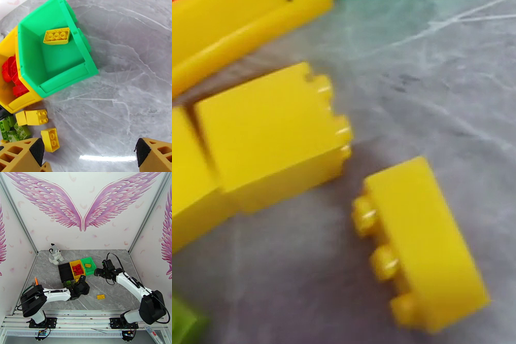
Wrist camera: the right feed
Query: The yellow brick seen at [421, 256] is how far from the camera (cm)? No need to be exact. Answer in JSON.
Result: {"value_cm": 12}
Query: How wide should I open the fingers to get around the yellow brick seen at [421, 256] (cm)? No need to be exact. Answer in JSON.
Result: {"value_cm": 3}
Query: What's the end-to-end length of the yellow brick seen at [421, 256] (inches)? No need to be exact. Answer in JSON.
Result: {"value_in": 2}
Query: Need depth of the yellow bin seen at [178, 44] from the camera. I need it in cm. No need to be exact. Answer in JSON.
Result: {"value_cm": 13}
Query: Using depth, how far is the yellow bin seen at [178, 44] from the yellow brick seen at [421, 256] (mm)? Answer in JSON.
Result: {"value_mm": 100}
